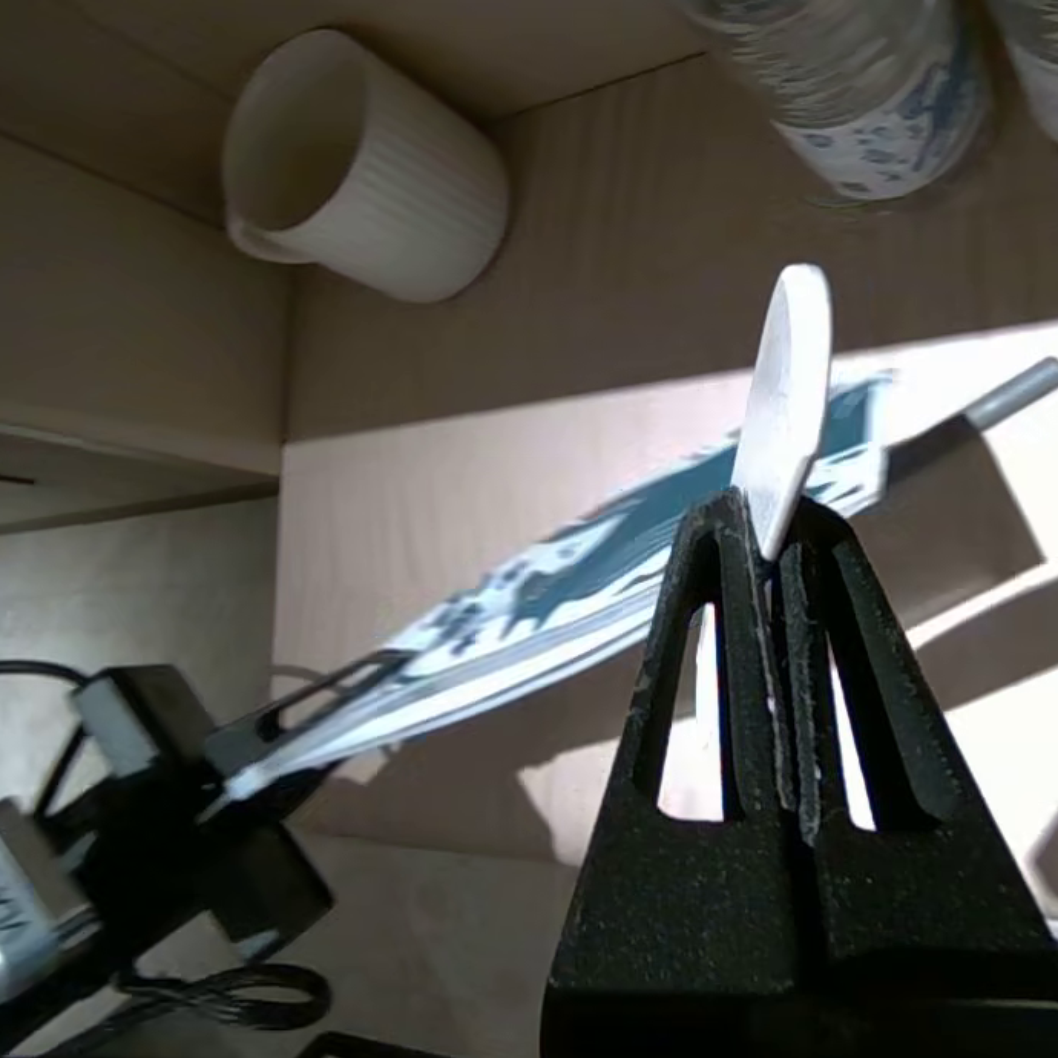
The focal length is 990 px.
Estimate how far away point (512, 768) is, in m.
0.461
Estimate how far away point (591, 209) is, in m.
0.472
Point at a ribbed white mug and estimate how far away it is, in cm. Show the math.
Location: (416, 201)
Opposite edges: (238, 102), (479, 274)
Apparent size = √((479 - 238)² + (274 - 102)²) = 296 px
Physical size ≈ 13.6 cm
Depth = focal length · physical size / apparent size = 990 · 13.6 / 296 = 45.5 cm
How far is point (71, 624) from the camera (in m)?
1.732
